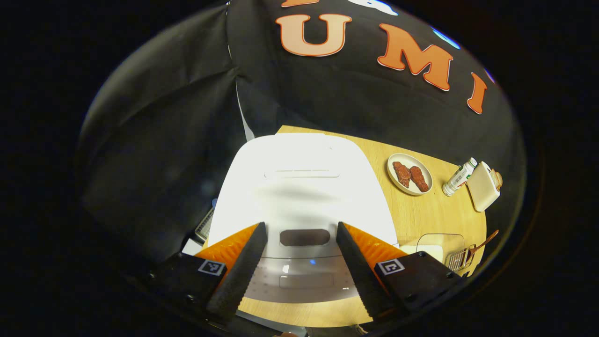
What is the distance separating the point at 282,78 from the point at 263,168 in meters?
0.580

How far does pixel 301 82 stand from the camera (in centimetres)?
55.5

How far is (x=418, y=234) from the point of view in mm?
258

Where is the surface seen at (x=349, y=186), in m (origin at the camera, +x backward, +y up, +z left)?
(-0.208, -0.027, -0.073)

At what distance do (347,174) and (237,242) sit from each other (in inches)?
7.23

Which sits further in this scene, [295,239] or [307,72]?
[307,72]

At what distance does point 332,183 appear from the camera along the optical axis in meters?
0.213

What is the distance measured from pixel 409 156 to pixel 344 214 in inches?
17.95

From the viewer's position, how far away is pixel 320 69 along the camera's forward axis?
47.6 centimetres

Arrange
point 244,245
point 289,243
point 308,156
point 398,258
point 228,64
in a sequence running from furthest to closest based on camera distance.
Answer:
point 228,64 > point 308,156 > point 289,243 > point 244,245 > point 398,258

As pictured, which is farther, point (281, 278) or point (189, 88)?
point (189, 88)

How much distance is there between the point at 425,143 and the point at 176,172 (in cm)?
118.8

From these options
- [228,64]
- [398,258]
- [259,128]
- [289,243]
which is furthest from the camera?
[259,128]

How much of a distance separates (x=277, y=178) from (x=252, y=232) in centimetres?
10.6

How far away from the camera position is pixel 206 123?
582 millimetres

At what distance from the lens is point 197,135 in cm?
55.8

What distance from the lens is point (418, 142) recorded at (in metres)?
0.548

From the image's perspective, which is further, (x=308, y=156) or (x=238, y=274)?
(x=308, y=156)

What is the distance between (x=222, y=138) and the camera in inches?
29.10

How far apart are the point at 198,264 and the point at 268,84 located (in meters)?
0.777

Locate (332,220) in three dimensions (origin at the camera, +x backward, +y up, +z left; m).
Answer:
(-0.173, -0.071, -0.041)

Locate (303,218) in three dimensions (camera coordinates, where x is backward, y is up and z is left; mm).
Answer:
(-177, -68, -5)

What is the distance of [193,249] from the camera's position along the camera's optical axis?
856 mm
